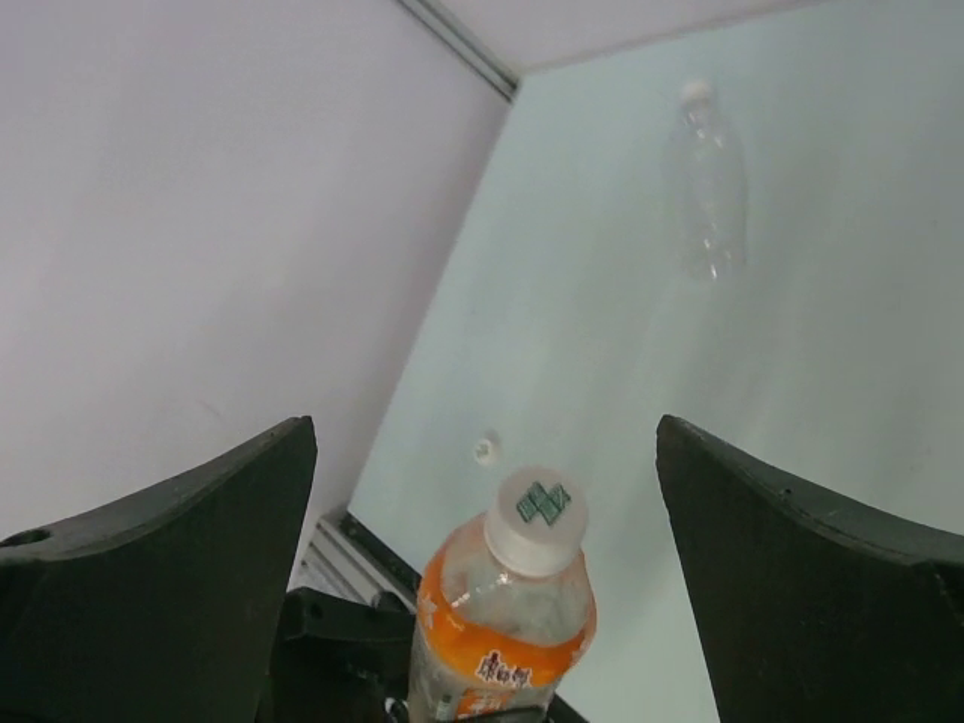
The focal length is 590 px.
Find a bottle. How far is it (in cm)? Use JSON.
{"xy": [506, 603], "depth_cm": 18.9}
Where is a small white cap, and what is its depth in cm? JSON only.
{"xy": [536, 520], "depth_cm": 17.7}
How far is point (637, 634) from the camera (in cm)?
49.0
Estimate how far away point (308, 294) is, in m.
0.812
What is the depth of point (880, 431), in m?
0.412
